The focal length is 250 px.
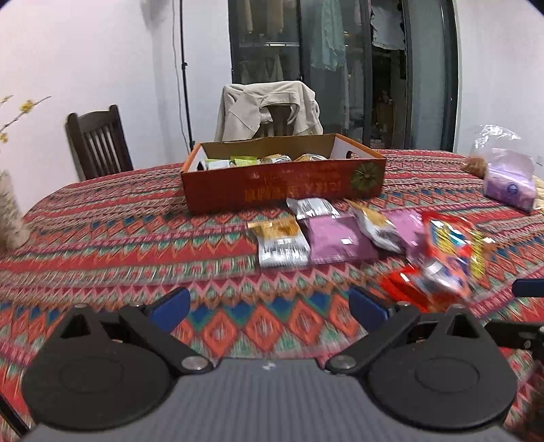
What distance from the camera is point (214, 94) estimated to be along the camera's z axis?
1.668m

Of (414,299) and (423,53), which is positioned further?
(423,53)

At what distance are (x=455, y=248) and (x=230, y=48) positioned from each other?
1.956 meters

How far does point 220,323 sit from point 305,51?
2134mm

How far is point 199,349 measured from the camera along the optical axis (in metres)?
0.177

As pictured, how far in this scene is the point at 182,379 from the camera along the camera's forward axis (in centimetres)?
5.2

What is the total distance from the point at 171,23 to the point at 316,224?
1.974m

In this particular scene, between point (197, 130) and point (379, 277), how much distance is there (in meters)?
1.817

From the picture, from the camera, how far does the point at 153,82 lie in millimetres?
1504

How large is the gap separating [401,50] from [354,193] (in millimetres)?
3268

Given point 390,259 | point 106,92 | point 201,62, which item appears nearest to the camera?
point 390,259

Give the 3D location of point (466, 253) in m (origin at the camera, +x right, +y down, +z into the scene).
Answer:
(0.200, 0.027, 0.201)

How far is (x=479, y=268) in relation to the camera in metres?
0.181

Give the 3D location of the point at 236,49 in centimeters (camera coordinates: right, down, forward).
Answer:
(-26.1, -136.1, 159.7)

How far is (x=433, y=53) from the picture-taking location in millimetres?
1685

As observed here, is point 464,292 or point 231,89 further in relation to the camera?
point 231,89

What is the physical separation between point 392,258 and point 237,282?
0.172 meters

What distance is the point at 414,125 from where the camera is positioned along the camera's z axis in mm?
2078

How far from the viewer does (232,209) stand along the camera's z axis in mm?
382

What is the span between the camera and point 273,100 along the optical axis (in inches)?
46.59

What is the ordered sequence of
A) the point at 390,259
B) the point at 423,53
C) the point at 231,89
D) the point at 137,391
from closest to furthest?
1. the point at 137,391
2. the point at 390,259
3. the point at 231,89
4. the point at 423,53

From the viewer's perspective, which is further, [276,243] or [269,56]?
[269,56]

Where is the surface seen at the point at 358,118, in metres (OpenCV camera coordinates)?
(0.931, -1.146, 2.393)
